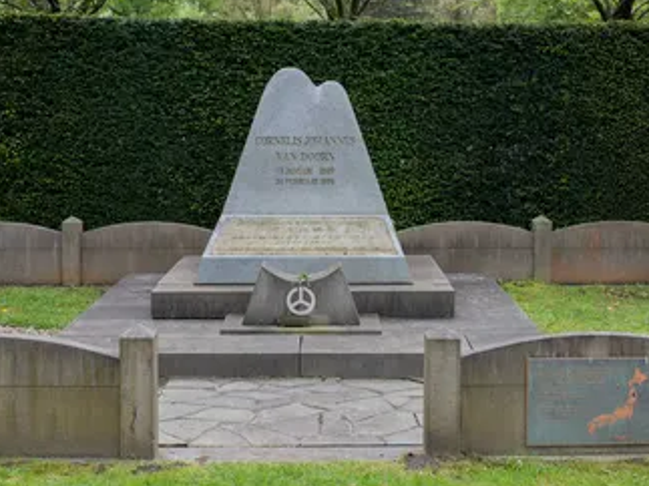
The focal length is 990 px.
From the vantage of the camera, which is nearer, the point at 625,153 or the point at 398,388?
the point at 398,388

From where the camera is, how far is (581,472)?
22.9ft

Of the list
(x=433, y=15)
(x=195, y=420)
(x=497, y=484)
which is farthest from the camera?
(x=433, y=15)

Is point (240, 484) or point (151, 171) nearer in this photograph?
point (240, 484)

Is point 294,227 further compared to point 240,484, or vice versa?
point 294,227

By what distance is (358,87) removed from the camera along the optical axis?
1583cm

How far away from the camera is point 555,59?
15651 mm

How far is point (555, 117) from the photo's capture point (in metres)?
15.7

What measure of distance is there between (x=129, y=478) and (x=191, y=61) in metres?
9.91

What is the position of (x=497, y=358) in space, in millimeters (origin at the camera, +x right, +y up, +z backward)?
(1250, -832, -7210)

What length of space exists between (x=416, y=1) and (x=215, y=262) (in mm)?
21994

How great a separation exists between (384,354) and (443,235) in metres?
5.31

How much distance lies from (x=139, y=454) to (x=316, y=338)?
135 inches

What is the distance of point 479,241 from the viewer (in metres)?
14.9

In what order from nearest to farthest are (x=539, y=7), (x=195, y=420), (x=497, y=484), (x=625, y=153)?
(x=497, y=484) → (x=195, y=420) → (x=625, y=153) → (x=539, y=7)

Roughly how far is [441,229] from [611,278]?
2.73 metres

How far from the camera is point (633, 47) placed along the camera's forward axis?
15513mm

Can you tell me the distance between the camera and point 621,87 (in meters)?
15.6

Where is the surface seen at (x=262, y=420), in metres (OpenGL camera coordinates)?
(-0.52, -1.48, -8.41)

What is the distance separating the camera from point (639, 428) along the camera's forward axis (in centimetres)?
725

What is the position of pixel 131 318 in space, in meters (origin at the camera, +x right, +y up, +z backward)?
(-2.25, -0.87, -11.74)

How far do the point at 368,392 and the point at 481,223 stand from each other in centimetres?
619

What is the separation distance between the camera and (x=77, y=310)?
13.3 metres
